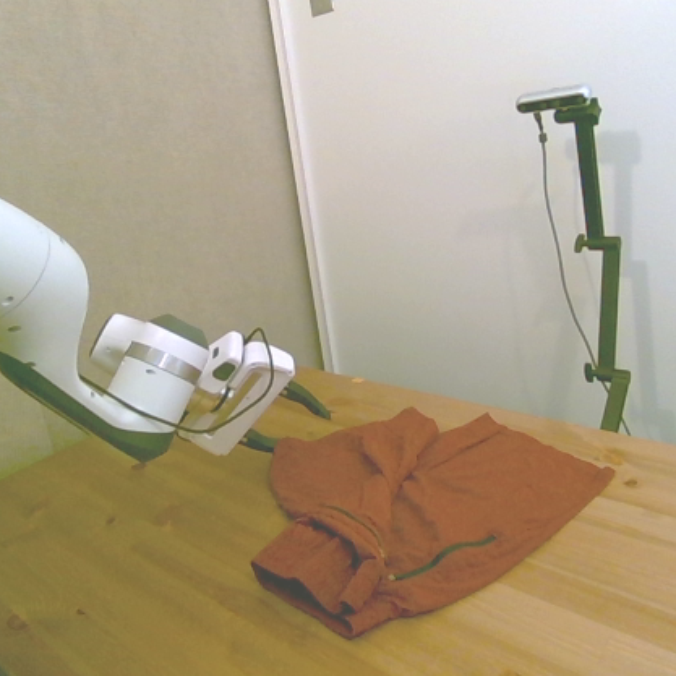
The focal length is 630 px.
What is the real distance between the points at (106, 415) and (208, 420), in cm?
24.3
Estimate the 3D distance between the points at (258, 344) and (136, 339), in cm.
17.8
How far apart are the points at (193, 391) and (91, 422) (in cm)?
13.6
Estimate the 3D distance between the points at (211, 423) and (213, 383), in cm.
9.7
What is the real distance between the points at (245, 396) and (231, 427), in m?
0.062
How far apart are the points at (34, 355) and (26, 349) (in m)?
0.010
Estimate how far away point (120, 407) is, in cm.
73.3
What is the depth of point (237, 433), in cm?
94.6
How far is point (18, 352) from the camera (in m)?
0.602
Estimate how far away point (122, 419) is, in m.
0.719
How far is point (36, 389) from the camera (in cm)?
62.7
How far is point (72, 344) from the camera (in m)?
0.630
